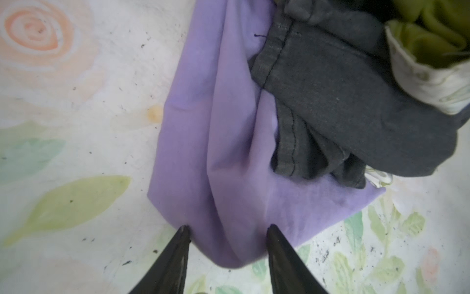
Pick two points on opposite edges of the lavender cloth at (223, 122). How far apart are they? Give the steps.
True size ≈ 14.8 cm
Edge pixels: (182, 53), (297, 245)
Size in the image = √((297 − 182)² + (245 − 53)²) = 224 px
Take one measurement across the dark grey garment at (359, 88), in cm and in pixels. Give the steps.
True size ≈ 10.9 cm
Edge pixels: (349, 176), (369, 15)
Size in the image = √((369 − 349)² + (176 − 15)²) = 162 px
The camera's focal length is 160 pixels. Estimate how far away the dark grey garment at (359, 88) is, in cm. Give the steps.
Distance from the camera = focal length × true size / size in the image = 160 × 10.9 / 162 = 10.8 cm
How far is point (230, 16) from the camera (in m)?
0.118
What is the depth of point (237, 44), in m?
0.113
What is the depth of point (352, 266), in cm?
17.5
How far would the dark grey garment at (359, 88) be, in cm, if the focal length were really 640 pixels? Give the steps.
Distance from the camera = focal length × true size / size in the image = 640 × 10.9 / 162 = 43.1 cm
